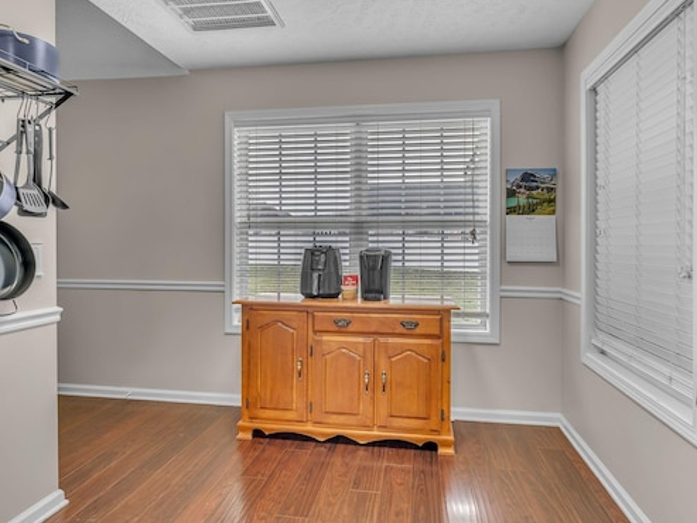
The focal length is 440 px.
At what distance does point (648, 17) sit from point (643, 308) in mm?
1261

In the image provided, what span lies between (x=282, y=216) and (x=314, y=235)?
291mm

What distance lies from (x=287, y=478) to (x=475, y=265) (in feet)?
5.98

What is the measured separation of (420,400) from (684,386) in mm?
1369

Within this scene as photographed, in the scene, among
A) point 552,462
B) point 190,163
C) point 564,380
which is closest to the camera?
point 552,462

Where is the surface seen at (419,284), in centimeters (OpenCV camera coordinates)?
(52, 17, 317)

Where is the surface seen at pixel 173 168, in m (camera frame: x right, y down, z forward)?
(-1.36, -0.73, 3.44)

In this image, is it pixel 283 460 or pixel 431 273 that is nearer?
pixel 283 460

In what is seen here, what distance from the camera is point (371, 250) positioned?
2.87 meters

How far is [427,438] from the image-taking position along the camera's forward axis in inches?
103

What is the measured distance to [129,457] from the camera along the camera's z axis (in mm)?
2621

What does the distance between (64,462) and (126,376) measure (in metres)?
1.07

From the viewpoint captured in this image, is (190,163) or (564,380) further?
(190,163)

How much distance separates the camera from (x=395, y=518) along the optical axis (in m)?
1.99

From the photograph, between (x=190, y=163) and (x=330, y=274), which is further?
(x=190, y=163)

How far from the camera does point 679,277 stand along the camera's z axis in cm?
166

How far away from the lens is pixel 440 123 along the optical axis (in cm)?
307

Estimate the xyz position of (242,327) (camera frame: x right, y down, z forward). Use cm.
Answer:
(-67, 42, 284)

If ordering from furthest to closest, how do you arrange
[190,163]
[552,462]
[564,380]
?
[190,163]
[564,380]
[552,462]

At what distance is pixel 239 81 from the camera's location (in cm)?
333

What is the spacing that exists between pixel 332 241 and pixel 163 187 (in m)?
1.41

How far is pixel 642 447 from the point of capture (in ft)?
6.05

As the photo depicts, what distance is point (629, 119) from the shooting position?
203 centimetres
